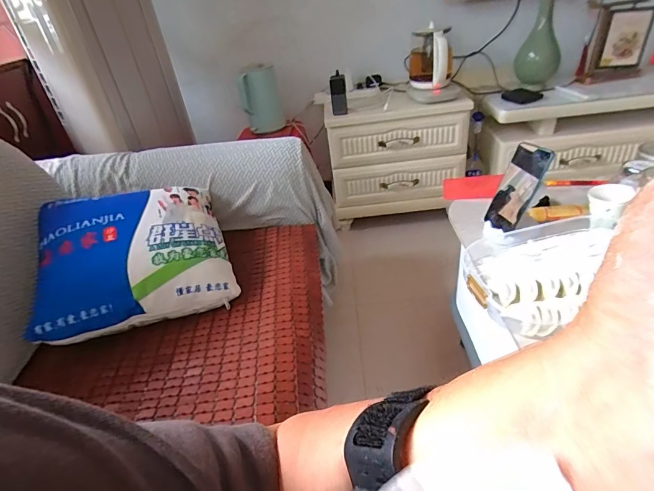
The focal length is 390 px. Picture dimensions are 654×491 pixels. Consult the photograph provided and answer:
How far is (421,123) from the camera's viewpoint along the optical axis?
1431 mm

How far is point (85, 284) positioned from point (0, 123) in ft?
3.548

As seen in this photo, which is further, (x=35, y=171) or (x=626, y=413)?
(x=35, y=171)

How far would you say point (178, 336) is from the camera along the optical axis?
776 mm

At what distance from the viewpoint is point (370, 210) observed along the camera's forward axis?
164.3 cm

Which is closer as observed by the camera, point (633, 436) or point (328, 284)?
point (633, 436)

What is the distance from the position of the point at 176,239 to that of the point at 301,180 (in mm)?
384

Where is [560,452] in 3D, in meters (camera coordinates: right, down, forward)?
(0.069, 0.061, 0.116)

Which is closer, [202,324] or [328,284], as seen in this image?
[202,324]

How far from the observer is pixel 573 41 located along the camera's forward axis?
4.859ft

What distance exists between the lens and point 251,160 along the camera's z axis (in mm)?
1046

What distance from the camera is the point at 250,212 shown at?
1057mm

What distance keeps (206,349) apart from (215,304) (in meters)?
0.102

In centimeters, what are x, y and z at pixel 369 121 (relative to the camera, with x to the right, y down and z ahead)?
(15.7, -45.8, 144.5)

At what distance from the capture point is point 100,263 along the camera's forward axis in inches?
29.81

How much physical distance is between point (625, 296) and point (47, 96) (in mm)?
1705

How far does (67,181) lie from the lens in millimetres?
1086

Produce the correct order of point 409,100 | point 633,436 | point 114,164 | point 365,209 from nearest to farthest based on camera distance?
1. point 633,436
2. point 114,164
3. point 409,100
4. point 365,209

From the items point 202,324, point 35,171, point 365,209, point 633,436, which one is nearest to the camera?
point 633,436

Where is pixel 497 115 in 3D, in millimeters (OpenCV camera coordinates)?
(625, -477, 1440)

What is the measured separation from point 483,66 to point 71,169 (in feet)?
4.967

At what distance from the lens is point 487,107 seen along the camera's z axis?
4.803ft

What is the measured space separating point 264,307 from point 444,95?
1044 mm
